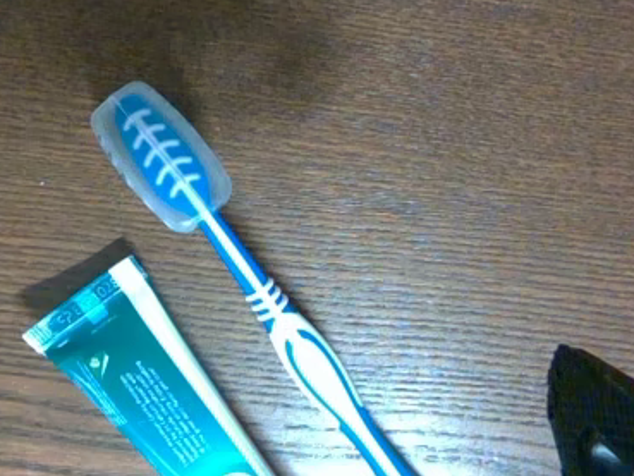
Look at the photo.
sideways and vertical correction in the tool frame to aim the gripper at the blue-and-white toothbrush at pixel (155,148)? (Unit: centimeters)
left: 2.0 cm; up: 2.5 cm
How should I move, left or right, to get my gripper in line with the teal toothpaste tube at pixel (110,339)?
left
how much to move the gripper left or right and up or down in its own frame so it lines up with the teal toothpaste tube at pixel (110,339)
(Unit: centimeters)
left: 3.4 cm; down: 2.7 cm
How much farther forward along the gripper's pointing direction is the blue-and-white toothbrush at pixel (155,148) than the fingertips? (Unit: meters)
approximately 0.048 m
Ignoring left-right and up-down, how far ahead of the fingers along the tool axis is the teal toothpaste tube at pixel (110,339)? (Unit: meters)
approximately 0.043 m
